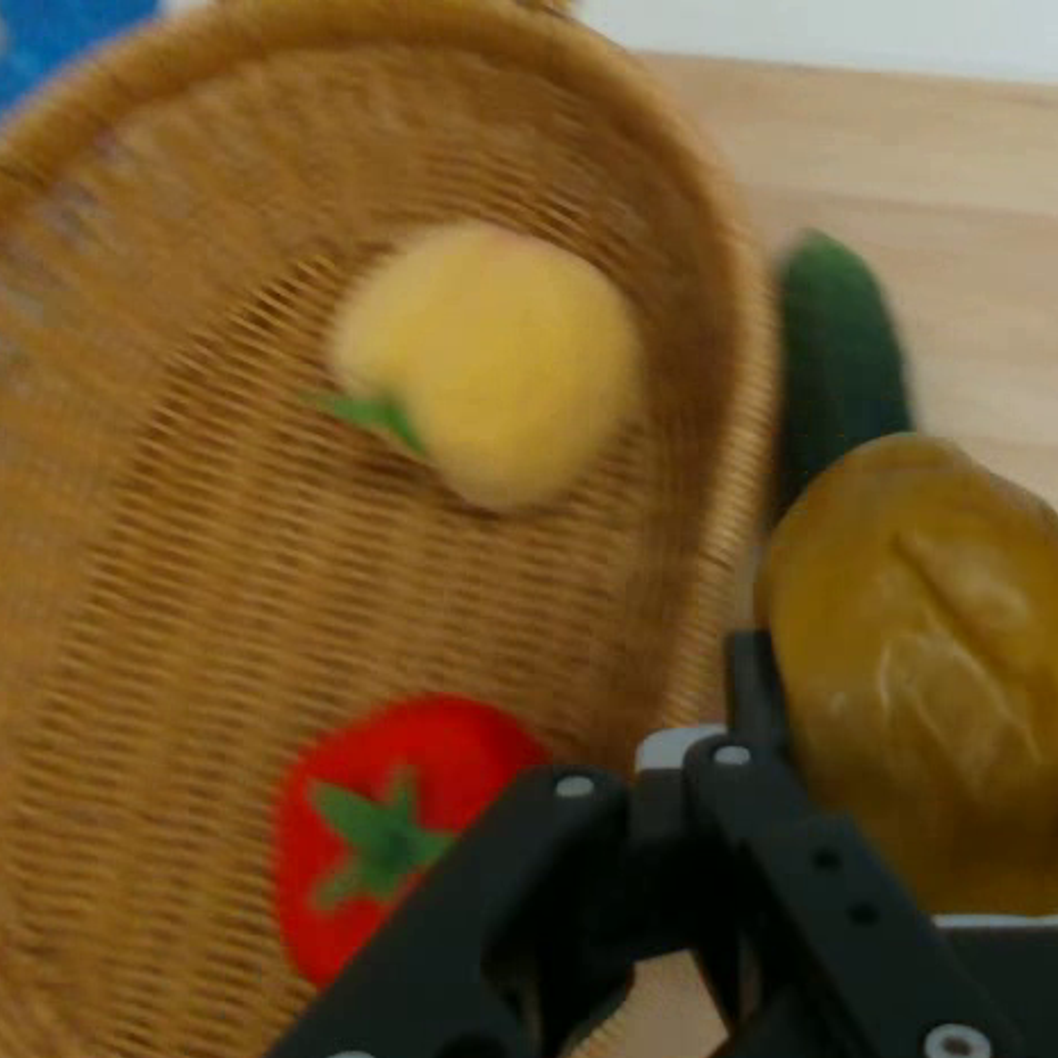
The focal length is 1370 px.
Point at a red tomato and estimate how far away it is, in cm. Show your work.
Pixel: (390, 824)
Edge pixels: (277, 909), (473, 703)
Size in the image = √((473 − 277)² + (909 − 703)²) = 284 px
Physical size ≈ 6.5 cm
Distance = focal length × physical size / size in the image = 1370 × 6.5 / 284 = 31.4 cm
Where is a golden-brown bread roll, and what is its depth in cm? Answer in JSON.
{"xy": [938, 672], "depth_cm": 17.1}
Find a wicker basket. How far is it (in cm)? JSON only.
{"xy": [108, 569], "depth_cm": 43.0}
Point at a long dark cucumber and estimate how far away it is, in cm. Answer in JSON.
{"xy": [840, 367], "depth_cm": 36.6}
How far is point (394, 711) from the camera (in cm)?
34.0
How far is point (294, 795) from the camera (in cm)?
33.0
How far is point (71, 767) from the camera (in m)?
0.414
